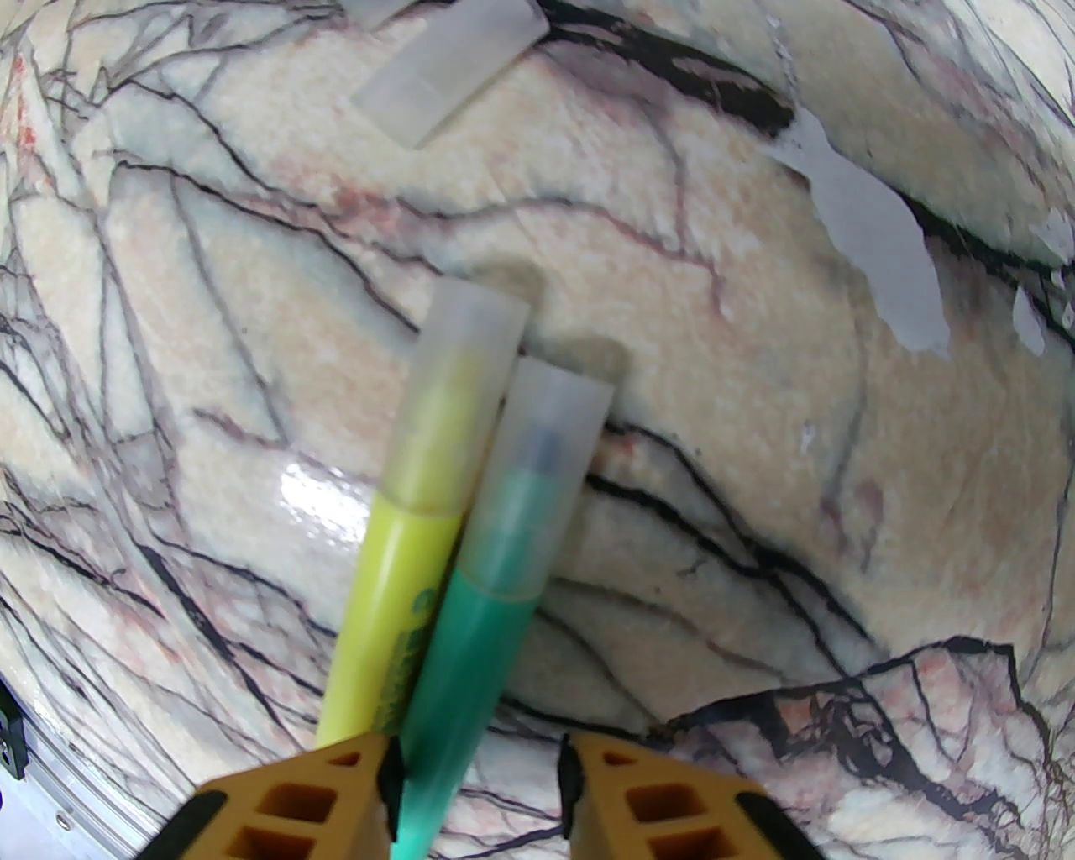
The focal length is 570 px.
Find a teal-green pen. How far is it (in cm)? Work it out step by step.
Location: (554, 413)
Edges: (442, 602), (525, 630)
Apparent span = sqrt((525 - 442)^2 + (630 - 602)^2) = 88 px
Physical span ≈ 1.4 cm
Distance from the camera = focal length * physical span / apparent span = 570 * 1.4 / 88 = 9.1 cm
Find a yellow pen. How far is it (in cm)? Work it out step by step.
Location: (468, 342)
Edges: (371, 507), (457, 533)
Apparent span = sqrt((457 - 371)^2 + (533 - 507)^2) = 90 px
Physical span ≈ 1.4 cm
Distance from the camera = focal length * physical span / apparent span = 570 * 1.4 / 90 = 8.9 cm
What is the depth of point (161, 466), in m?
0.11
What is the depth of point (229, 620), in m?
0.11
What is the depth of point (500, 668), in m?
0.09
